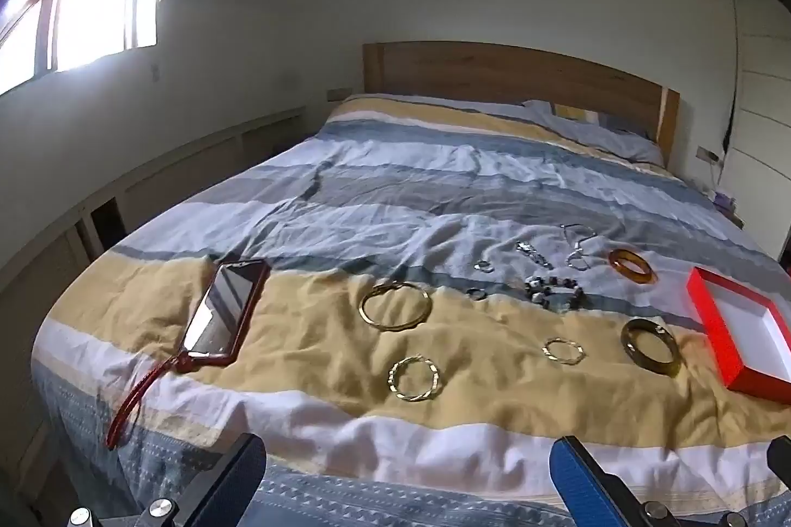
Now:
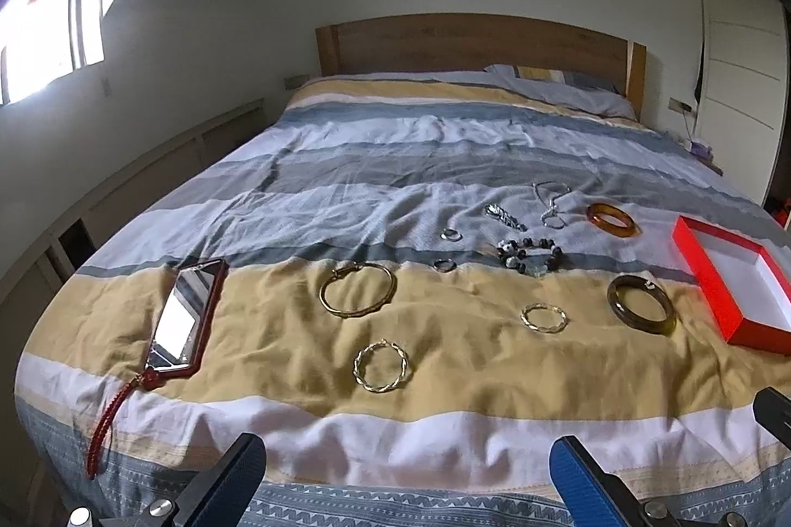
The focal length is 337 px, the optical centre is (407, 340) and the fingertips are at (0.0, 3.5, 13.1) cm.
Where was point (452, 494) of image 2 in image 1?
[471, 498]
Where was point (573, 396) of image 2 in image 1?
[583, 421]
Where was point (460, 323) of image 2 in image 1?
[488, 348]
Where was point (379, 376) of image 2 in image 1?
[412, 386]
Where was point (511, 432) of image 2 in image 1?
[527, 446]
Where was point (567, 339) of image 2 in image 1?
[582, 371]
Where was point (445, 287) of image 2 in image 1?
[476, 314]
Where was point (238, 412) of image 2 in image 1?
[278, 403]
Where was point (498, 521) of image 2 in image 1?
[511, 524]
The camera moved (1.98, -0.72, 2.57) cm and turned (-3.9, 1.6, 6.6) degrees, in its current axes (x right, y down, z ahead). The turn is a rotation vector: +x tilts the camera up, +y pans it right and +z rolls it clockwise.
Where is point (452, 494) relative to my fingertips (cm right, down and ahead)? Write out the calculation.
Match in image 1: (471, 498)
Lens distortion: noticeable, but triangulation still works here
With the camera's turn undone = (471, 498) rotated by (3.9, -1.6, -6.6) degrees = (475, 463)
Disparity in y = 463 - 494 = -31 px
Pixels from centre = 463 - 340 = 123 px
Depth = (focal length · move down - pixels from centre · move ahead) / disparity = (337 · (-0.72) - 123 · 2.57) / (-31) = (-242.64 - 316.11) / (-31) = -558.75 / (-31) = 18.0 cm
Right of the camera ≈ 2.6 cm
Down from the camera ≈ 9.0 cm
From the fingertips = (right, down, depth) - fingertips = (2.6, 9.0, 18.0) - (0.0, 3.5, 13.1) = (2.6, 5.5, 4.9) cm
Between the fingers? no
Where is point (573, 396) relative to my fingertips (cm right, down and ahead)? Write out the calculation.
Match in image 1: (583, 421)
Lens distortion: too large to triangulate
Depth ≈ 20.6 cm
Right of the camera ≈ 11.2 cm
Down from the camera ≈ 3.8 cm
From the fingertips = (right, down, depth) - fingertips = (11.2, 3.8, 20.6) - (0.0, 3.5, 13.1) = (11.2, 0.3, 7.5) cm
Between the fingers? no
